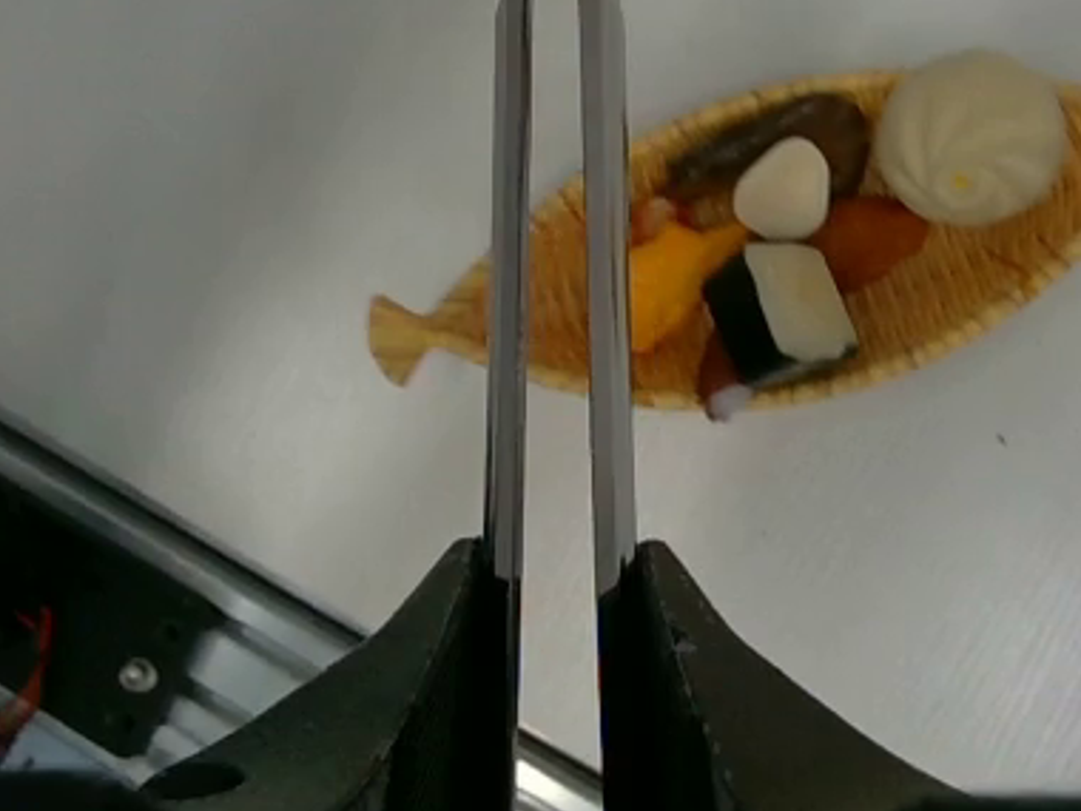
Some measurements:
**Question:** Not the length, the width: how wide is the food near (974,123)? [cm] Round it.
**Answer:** Width-wise, the food near (974,123) comes in at 6 cm.

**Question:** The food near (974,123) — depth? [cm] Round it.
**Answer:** The food near (974,123) appears at a camera distance of 34 cm.

